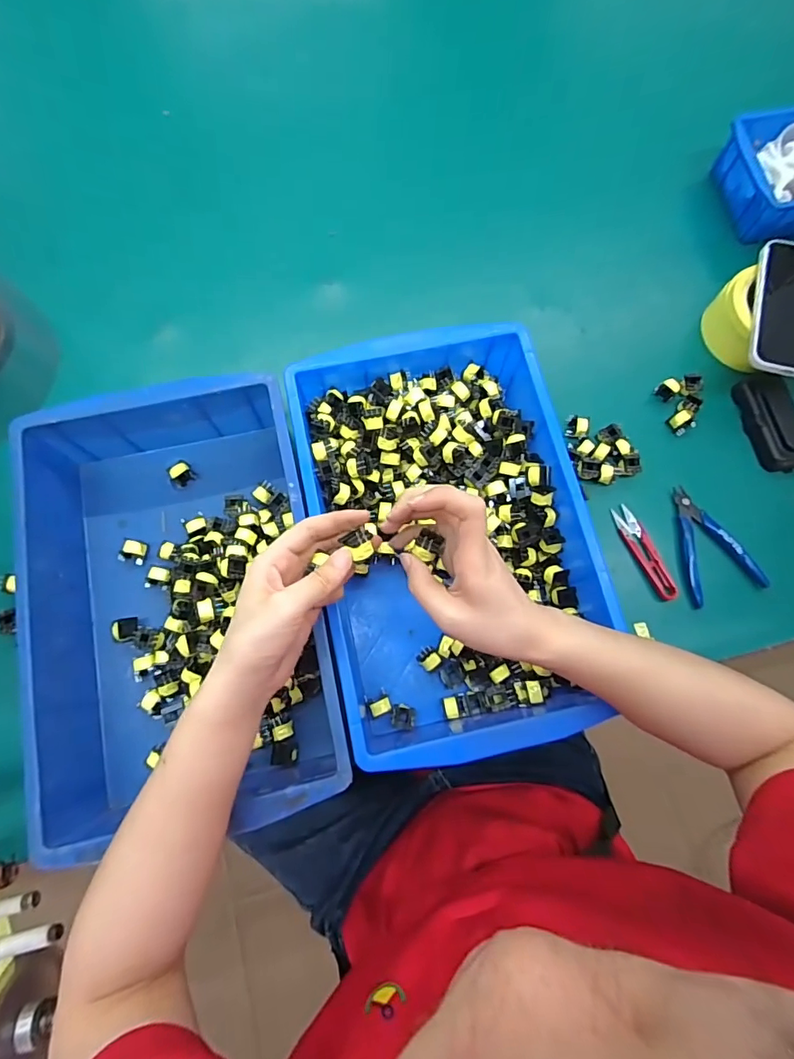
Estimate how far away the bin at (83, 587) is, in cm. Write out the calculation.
Edges: (240, 377), (244, 832)
Actual span parallel to the image plane ≈ 41.3 cm
Span in pixels = sqrt((244 - 240)^2 + (832 - 377)^2) = 455 px
Focal length ≈ 490 px
Depth = focal length * actual span / span in pixels = 490 * 41.3 / 455 = 44.5 cm
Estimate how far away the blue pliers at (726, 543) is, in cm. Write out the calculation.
Edges: (672, 494), (703, 599)
Actual span parallel to the image plane ≈ 11.2 cm
Span in pixels = sqrt((703 - 672)^2 + (599 - 494)^2) = 109 px
Depth = focal length * actual span / span in pixels = 490 * 11.2 / 109 = 50.3 cm
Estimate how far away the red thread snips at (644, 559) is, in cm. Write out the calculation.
Edges: (618, 506), (673, 600)
Actual span parallel to the image plane ≈ 11.1 cm
Span in pixels = sqrt((673 - 618)^2 + (600 - 506)^2) = 109 px
Depth = focal length * actual span / span in pixels = 490 * 11.1 / 109 = 49.9 cm
